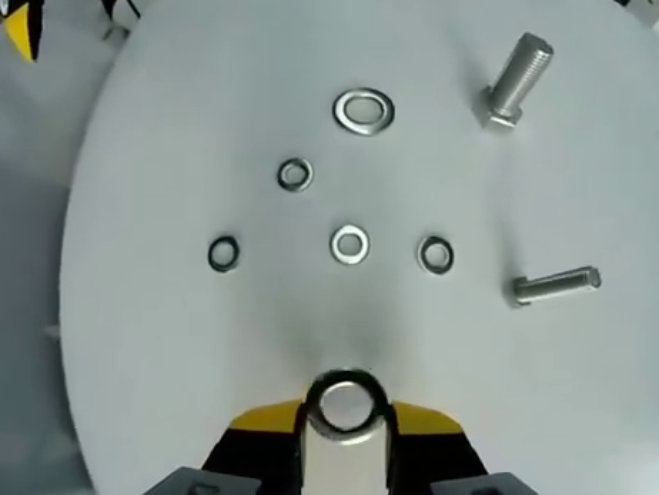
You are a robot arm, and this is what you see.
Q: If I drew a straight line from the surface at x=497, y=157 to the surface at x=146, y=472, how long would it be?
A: 28.8 centimeters
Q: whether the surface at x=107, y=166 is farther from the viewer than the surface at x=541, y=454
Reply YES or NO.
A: YES
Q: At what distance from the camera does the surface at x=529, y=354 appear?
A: 12.8 centimeters
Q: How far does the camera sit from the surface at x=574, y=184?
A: 14.9 centimeters
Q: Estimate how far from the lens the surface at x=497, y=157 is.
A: 15.5 centimeters
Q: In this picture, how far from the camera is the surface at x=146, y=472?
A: 12.2 centimeters
